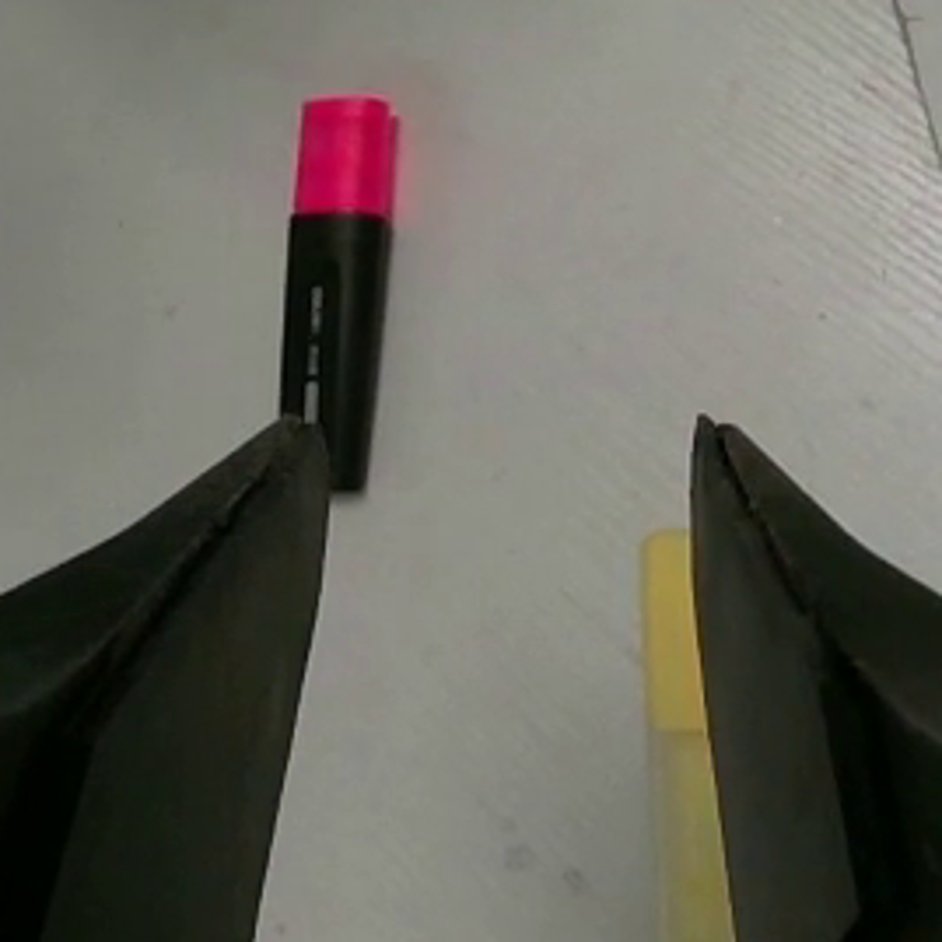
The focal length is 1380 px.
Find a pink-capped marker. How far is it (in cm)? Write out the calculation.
Position in the image: (348, 134)
Endpoints: (288, 288), (382, 296)
Apparent size = sqrt((382 - 288)^2 + (296 - 288)^2) = 94 px
Physical size: about 2.5 cm
Distance from the camera = focal length * physical size / apparent size = 1380 * 2.5 / 94 = 36.7 cm
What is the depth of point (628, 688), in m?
0.327
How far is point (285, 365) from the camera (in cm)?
36.3
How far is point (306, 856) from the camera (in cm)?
34.9
